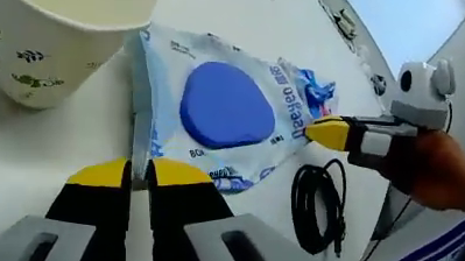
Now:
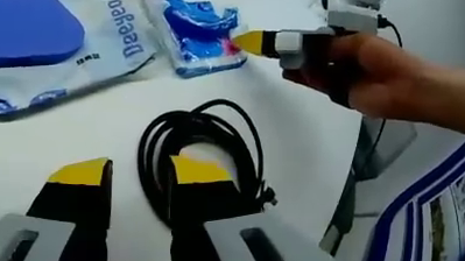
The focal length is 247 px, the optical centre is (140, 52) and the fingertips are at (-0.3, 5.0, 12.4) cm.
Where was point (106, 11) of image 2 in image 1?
[282, 96]
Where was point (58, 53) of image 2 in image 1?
[265, 135]
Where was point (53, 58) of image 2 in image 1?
[259, 139]
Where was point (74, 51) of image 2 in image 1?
[270, 133]
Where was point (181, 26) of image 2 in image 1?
[310, 99]
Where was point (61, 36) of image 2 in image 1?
[264, 120]
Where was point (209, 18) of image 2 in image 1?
[319, 89]
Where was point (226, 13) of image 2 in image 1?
[328, 86]
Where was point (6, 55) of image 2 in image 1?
[240, 137]
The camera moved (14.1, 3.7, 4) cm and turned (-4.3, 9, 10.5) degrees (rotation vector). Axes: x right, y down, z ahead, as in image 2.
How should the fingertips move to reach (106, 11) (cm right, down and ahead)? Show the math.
Match in image 1: (282, 96)
Lens distortion: too large to triangulate
Estimated depth ≈ 20.6 cm
Right of the camera = (x − centre x) × depth / focal length = (106 − 140) × 20.6 / 247 = -2.8 cm
Down from the camera = (y − centre y) × depth / focal length = (11 − 52) × 20.6 / 247 = -3.4 cm
From the fingertips = (right, down, depth) − fingertips = (-2.8, -3.4, 20.6) − (-0.3, 5.0, 12.4) = (-2.5, -8.4, 8.2) cm
Between the fingers? no
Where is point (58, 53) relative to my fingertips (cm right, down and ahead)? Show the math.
Match in image 1: (265, 135)
Lens distortion: too large to triangulate
Estimated depth ≈ 16.2 cm
Right of the camera ≈ -5.6 cm
Down from the camera ≈ 0.1 cm
From the fingertips = (right, down, depth) − fingertips = (-5.6, 0.1, 16.2) − (-0.3, 5.0, 12.4) = (-5.3, -4.9, 3.8) cm
Between the fingers? no
